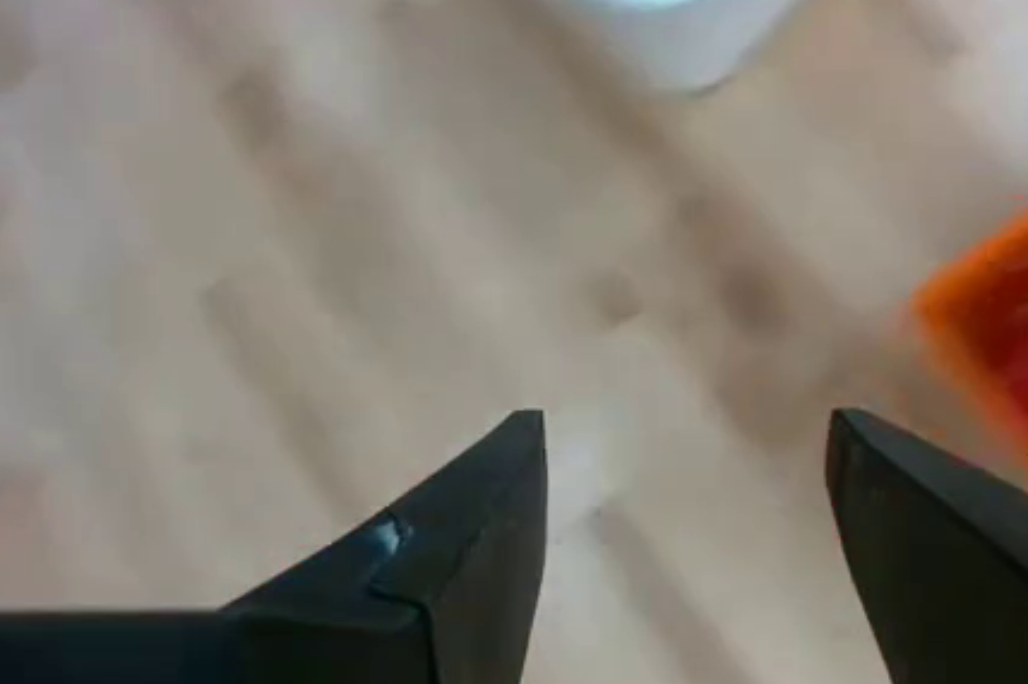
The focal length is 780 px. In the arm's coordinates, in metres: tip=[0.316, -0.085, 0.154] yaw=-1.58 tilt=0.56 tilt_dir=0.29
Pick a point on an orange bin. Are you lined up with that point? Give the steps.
Orange bin: pixel (993, 320)
Spot straight below the gripper: (752, 456)
Offset right in the image ≈ 0.068 m
Offset up in the image ≈ 0.036 m
Image right, in the arm's axes = (cos(yaw), sin(yaw)) = (cos(-1.58), sin(-1.58)) = (-0.009, -1.000)
Image up, in the arm's axes = (-sin(yaw), cos(yaw)) = (1.000, -0.009)
Move = offset right * image right + offset up * image up = 0.068 * (-0.009, -1.000) + 0.036 * (1.000, -0.009) = (0.035, -0.068) m
Goal = tip + move = (0.316, -0.085) + (0.035, -0.068) = (0.351, -0.153) m
Distance to move = sqrt(0.035^2 + (-0.068)^2) = 0.076 m
Lined up (within 0.02 m)? 0.076 >= 0.02, so no
